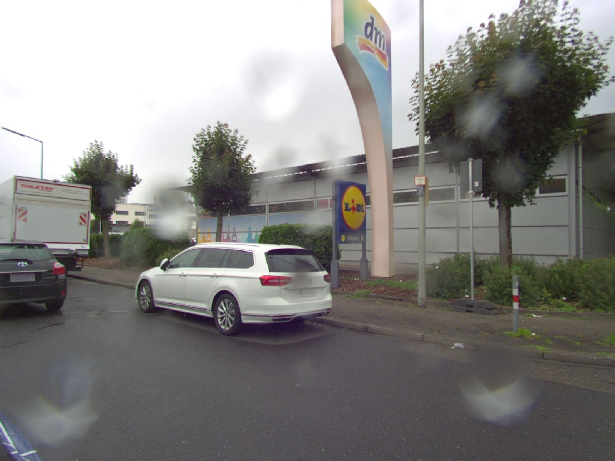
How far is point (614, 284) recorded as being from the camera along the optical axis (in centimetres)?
711

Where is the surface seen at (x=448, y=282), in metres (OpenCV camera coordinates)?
(3.15, 1.13, 8.62)

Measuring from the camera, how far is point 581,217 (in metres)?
13.8

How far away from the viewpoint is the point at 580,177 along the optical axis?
13.0 meters

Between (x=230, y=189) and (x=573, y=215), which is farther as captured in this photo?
(x=230, y=189)

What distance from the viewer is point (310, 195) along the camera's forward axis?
20683 millimetres

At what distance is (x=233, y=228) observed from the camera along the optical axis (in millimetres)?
24977

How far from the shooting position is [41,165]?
2732 centimetres

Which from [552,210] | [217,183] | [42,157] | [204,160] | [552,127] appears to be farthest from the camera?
[42,157]

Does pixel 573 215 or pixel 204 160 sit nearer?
pixel 573 215

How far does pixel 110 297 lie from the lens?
401 inches

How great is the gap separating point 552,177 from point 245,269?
25.7 ft

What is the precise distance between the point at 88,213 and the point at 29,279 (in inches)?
360

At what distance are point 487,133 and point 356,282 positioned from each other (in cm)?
522

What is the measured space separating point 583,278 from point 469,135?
3.78 meters

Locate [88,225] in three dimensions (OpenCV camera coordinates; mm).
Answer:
(-8790, -191, 15243)

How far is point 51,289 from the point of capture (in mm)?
7304

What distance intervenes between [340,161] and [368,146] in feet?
17.3

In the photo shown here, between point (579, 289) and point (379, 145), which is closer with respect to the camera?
point (579, 289)

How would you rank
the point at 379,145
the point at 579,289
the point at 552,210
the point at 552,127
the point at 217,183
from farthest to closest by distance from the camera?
the point at 217,183 > the point at 552,210 > the point at 379,145 > the point at 552,127 > the point at 579,289

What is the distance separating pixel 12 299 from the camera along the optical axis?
6.81 meters

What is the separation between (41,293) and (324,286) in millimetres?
5377

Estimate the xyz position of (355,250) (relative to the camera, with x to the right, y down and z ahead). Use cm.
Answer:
(234, 96, 1870)
